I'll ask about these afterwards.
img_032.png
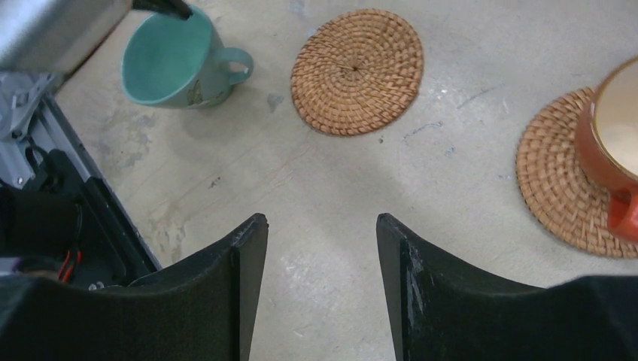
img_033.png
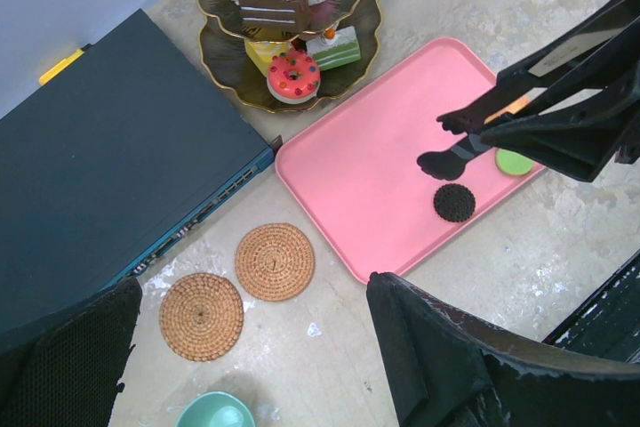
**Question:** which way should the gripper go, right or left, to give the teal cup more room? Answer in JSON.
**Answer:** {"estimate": "right"}

